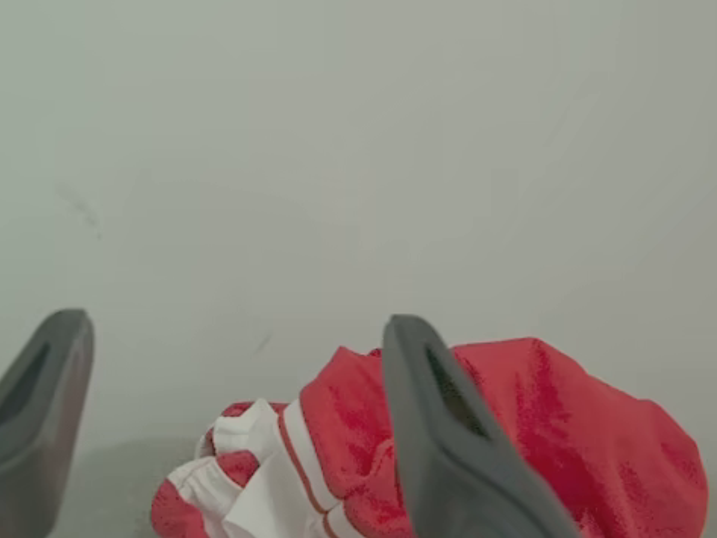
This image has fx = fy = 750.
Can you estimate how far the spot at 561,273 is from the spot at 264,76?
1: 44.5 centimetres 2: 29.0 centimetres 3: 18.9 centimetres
2
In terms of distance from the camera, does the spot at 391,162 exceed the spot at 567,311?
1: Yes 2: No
2
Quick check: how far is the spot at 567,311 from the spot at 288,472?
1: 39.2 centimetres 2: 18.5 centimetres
1
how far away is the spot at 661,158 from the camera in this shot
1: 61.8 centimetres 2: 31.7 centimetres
1
